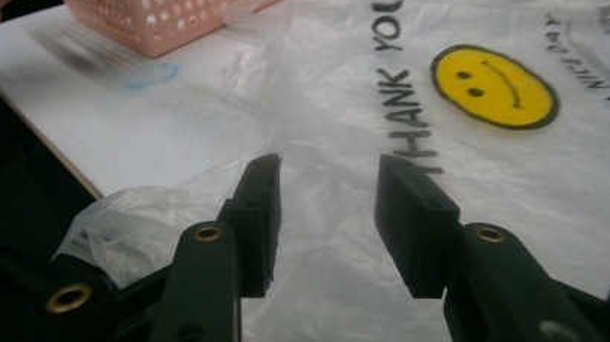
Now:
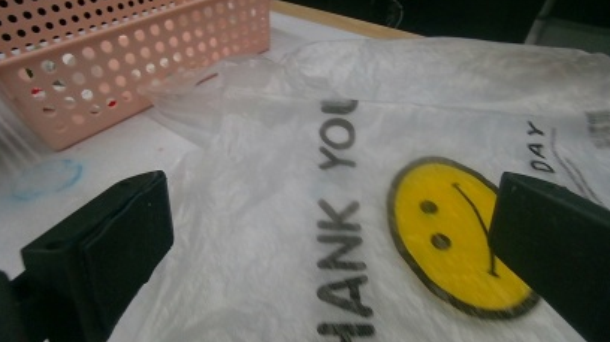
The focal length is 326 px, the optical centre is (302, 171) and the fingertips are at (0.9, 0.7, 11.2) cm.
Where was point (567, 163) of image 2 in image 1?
[579, 46]
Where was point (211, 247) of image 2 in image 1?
[300, 97]
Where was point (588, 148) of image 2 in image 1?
[599, 35]
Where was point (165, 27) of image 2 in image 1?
out of view
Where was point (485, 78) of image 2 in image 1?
out of view
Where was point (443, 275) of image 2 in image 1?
[479, 109]
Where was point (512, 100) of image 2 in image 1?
[532, 1]
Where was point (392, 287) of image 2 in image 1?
[441, 115]
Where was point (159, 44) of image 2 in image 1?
out of view
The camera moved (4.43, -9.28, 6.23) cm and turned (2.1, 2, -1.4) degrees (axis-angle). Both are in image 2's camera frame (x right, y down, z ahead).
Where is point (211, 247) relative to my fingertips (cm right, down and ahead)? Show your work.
Same point in image 1: (300, 97)
Lens distortion: small
With the camera's turn undone = (300, 97) rotated by (-2.1, -2, 1.4) degrees = (290, 109)
Parallax in y = 109 - 247 = -138 px
Pixels from centre = 109 - 171 = -62 px
Depth = (focal length × move down - pixels from centre × move ahead) / parallax = (326 × (-9.28) - (-62) × 6.23) / (-138) = (-3025.28 - (-386.26)) / (-138) = -2639.02 / (-138) = 19.1 cm
Right of the camera = (x - centre x) × depth / focal length = (211 - 302) × 19.1 / 326 = -5.3 cm
Down from the camera = (y - centre y) × depth / focal length = (247 - 171) × 19.1 / 326 = 4.5 cm
From the fingertips = (right, down, depth) - fingertips = (-5.3, 4.5, 19.1) - (0.9, 0.7, 11.2) = (-6.2, 3.8, 7.9) cm
Between the fingers? no
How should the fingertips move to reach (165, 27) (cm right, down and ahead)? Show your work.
Same point in image 1: out of view, so can't triangulate
Depth by eye ≈ 29.1 cm
Right of the camera ≈ -12.4 cm
Down from the camera ≈ -13.0 cm
From the fingertips = (right, down, depth) - fingertips = (-12.4, -13.0, 29.1) - (0.9, 0.7, 11.2) = (-13.3, -13.7, 17.9) cm
Between the fingers? no
